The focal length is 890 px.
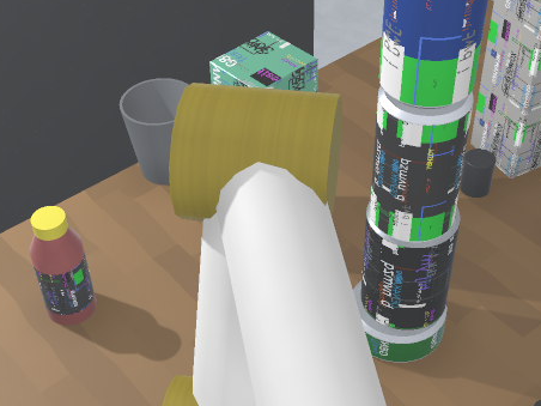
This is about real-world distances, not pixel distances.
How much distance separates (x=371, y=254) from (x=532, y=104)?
0.281 m

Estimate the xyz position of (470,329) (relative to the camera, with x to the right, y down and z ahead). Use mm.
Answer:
(181, 115, 812)

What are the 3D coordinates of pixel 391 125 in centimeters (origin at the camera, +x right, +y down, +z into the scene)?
(8.4, -5.4, 62.3)

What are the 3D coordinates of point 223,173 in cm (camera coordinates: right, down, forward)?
(-2.5, -1.6, 46.8)

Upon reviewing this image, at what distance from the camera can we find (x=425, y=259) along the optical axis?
0.704 m

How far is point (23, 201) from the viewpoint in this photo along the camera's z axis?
1364 millimetres

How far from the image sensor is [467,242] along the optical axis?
89.2cm

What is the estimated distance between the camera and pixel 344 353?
408 millimetres

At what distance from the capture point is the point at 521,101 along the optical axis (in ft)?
2.945

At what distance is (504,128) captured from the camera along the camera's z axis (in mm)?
938

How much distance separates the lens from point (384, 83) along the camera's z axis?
2.034ft

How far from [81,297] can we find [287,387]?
0.447 m

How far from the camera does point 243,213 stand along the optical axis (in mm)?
454

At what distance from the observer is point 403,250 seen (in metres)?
0.699
